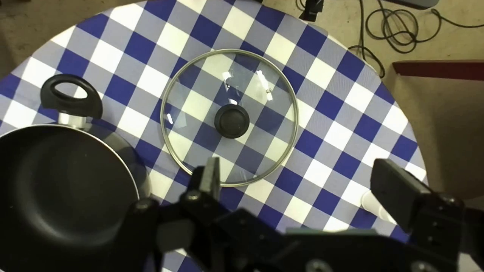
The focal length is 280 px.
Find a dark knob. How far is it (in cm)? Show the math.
Position in the image: (232, 120)
Opposite edges: (219, 109), (244, 133)
Size in pixels = √((244 - 219)² + (133 - 109)²) = 35 px
Physical size ≈ 5.9 cm
Depth = focal length · physical size / size in pixels = 280 · 5.9 / 35 = 47.2 cm
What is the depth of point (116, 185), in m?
0.513
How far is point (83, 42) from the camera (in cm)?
48.4
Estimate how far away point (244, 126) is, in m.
0.465
